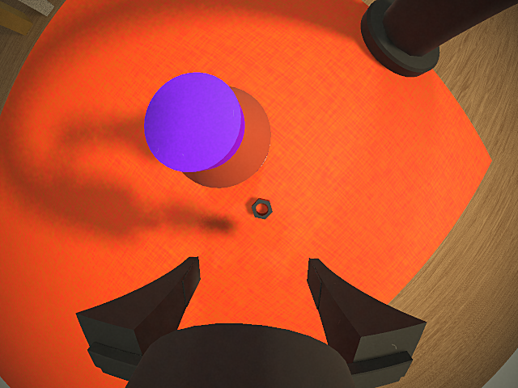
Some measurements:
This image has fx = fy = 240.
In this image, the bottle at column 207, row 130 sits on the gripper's left.
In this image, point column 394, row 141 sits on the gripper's right.
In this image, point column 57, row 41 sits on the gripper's left.
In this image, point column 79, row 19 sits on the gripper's left.
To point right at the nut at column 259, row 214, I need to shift 0.00 m right and 0.02 m up.
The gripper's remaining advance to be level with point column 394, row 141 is 0.07 m.
